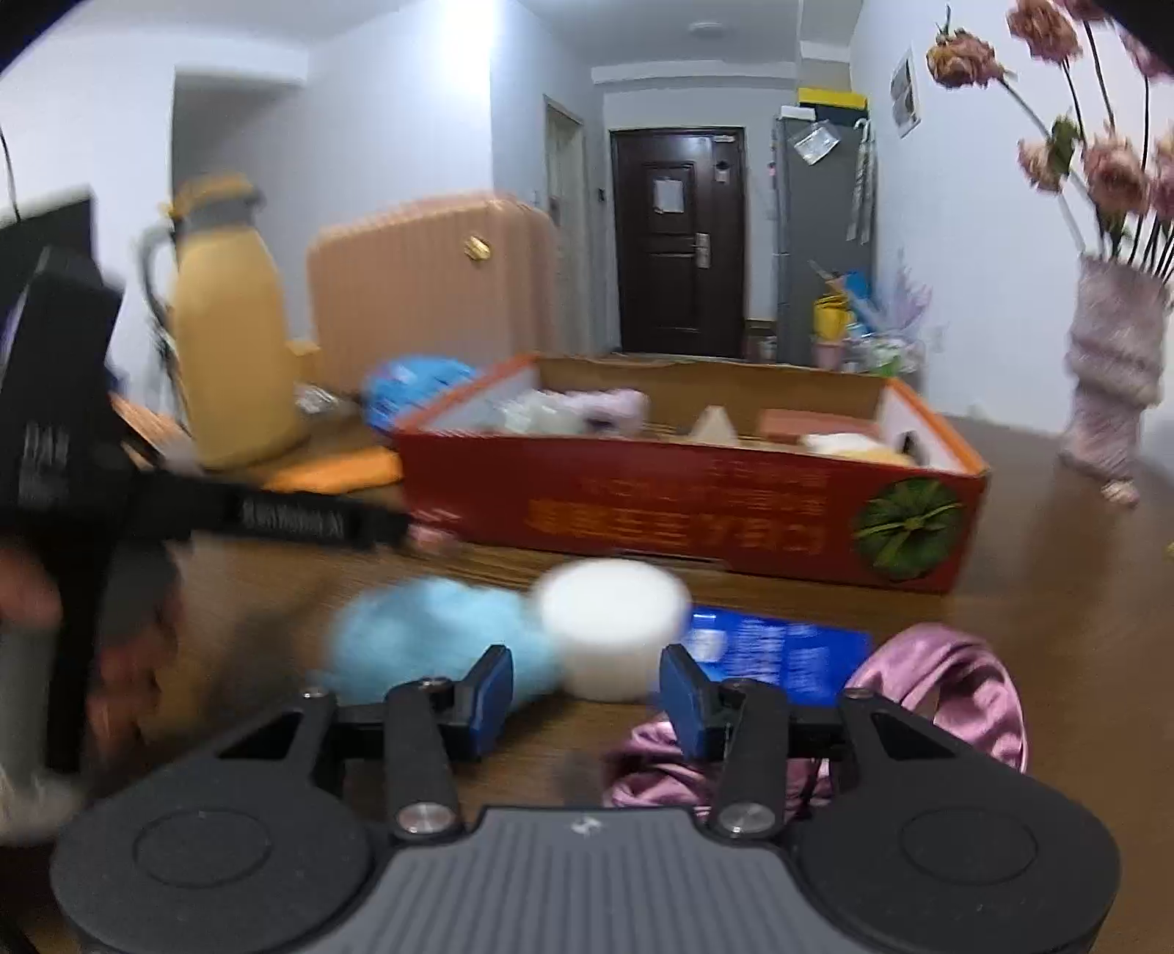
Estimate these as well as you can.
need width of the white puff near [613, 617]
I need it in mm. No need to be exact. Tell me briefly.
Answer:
About 53 millimeters.
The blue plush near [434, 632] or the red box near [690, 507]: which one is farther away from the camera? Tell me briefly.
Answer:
The more distant is the red box.
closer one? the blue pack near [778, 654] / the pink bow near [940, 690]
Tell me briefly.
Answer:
the pink bow
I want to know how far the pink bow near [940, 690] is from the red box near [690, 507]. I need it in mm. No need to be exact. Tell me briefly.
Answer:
I get 168 millimeters.
